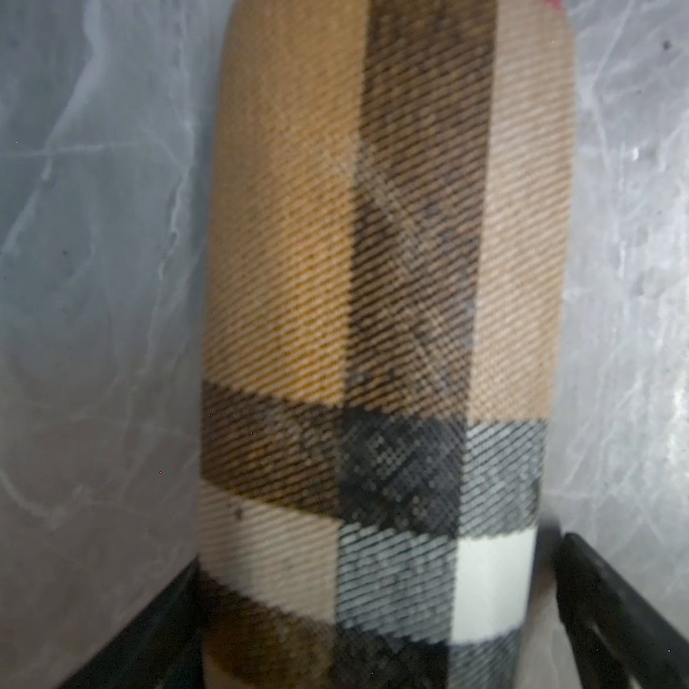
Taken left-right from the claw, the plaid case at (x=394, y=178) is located 0.1 cm to the left.
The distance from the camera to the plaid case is 6.0 cm.
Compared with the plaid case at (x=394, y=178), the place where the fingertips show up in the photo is lower.
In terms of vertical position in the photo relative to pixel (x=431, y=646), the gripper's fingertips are further up.
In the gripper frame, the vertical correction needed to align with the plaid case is 8.2 cm up.
